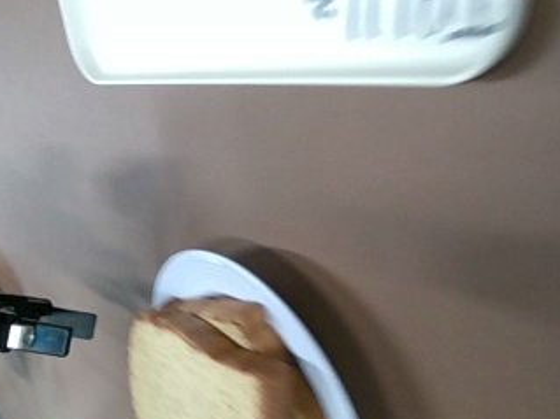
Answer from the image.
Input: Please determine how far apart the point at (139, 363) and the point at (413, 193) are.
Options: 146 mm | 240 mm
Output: 240 mm
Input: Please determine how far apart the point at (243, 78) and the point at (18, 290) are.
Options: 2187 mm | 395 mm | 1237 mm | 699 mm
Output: 699 mm
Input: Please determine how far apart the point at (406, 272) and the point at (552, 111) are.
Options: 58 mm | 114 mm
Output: 114 mm
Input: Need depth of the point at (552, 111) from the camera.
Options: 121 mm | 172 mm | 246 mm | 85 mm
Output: 246 mm
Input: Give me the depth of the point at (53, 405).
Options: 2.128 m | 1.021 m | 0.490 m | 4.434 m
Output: 1.021 m
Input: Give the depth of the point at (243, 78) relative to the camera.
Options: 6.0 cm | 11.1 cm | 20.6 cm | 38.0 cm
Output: 38.0 cm
